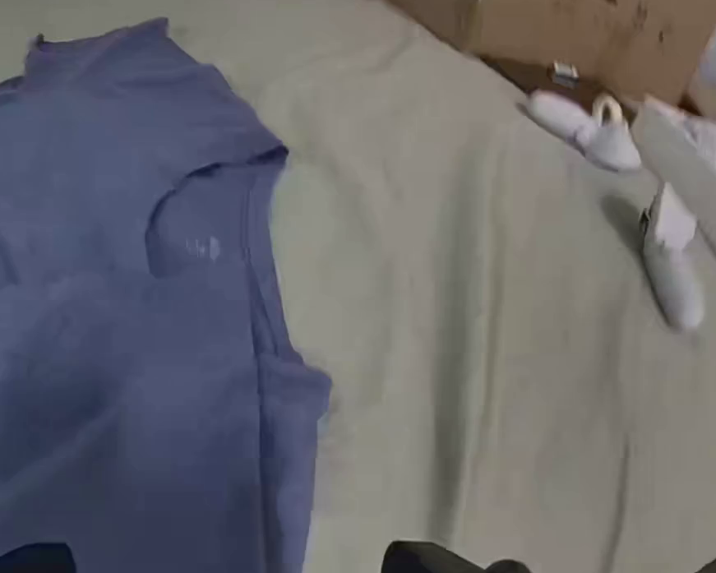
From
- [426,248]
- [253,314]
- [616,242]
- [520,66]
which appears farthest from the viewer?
[520,66]

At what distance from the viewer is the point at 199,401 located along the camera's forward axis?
0.187 m

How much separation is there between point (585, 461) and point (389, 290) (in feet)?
0.465

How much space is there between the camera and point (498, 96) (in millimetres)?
500

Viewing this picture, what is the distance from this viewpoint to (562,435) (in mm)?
229

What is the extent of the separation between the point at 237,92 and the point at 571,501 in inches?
15.11

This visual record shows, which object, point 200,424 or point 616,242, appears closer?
point 200,424

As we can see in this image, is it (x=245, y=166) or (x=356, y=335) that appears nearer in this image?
(x=356, y=335)

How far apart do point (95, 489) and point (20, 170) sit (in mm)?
251

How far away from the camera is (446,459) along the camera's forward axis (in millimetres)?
204

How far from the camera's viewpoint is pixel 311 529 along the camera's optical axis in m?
0.170

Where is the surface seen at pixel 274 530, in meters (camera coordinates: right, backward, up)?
(-0.029, -0.162, -0.094)

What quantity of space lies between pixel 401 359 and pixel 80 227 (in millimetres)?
200

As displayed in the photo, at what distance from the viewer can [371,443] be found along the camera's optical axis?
0.657ft

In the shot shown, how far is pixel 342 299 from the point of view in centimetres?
25.0

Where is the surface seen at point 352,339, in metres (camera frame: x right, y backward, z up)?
(-0.003, -0.235, -0.026)

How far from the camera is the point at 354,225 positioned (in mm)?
291

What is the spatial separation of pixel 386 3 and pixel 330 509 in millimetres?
767

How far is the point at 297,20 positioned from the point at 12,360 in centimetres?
53.7

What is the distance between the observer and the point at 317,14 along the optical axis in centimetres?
58.0

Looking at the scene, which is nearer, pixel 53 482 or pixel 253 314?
pixel 53 482

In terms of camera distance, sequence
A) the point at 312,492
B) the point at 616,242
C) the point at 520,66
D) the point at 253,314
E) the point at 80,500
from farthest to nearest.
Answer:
the point at 520,66
the point at 616,242
the point at 253,314
the point at 312,492
the point at 80,500

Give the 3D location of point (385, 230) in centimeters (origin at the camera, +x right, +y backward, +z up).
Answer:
(1.8, -29.4, 3.5)
